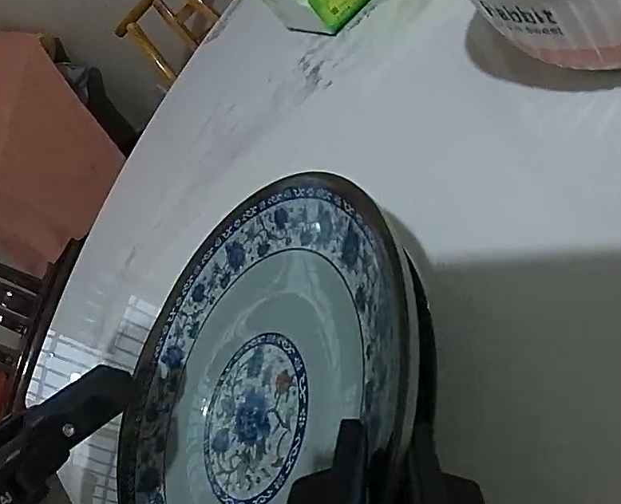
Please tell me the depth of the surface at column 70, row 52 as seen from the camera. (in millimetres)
2020 mm
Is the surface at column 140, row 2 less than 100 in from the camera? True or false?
True
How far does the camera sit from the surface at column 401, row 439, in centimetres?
10.7 cm
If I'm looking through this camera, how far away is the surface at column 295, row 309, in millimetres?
192 mm
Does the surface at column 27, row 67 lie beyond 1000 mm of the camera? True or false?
True
